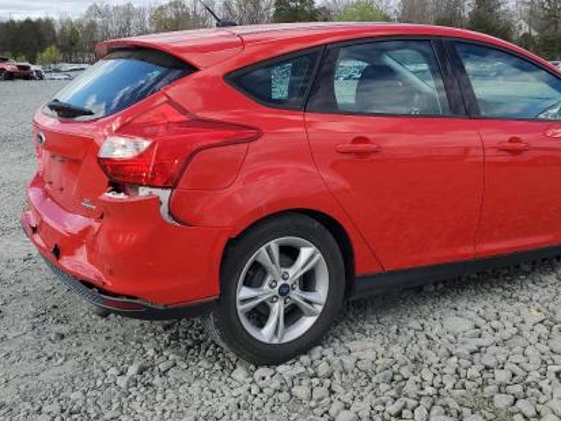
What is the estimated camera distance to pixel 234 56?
11.1 ft

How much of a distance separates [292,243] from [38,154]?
159 centimetres

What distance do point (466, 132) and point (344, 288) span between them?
1.12 metres

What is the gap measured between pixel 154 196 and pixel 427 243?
1.57 m

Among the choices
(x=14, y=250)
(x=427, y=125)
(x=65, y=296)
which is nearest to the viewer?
(x=427, y=125)

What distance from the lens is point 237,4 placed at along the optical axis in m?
78.1

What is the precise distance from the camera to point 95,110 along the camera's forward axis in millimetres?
3442

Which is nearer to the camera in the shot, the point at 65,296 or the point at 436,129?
the point at 436,129

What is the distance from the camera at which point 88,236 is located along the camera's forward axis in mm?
3320

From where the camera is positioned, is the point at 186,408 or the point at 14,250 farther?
the point at 14,250

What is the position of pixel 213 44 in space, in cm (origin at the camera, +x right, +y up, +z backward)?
(-32, 81, -343)

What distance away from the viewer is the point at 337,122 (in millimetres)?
3477

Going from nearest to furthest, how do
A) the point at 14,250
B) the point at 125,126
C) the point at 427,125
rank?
1. the point at 125,126
2. the point at 427,125
3. the point at 14,250

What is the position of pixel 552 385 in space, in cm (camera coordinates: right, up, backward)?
(126, -81, -320)

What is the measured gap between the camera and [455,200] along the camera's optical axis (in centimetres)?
386

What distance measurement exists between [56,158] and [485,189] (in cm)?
233

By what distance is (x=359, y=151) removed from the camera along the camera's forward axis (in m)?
3.49

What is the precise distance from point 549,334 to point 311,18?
75943mm

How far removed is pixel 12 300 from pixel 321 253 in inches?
85.2

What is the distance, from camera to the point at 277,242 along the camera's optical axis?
132 inches

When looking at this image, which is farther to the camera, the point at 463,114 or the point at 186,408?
the point at 463,114

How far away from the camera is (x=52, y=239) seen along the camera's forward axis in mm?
3636

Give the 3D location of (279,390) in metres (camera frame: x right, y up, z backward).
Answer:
(0.00, -0.84, -3.30)
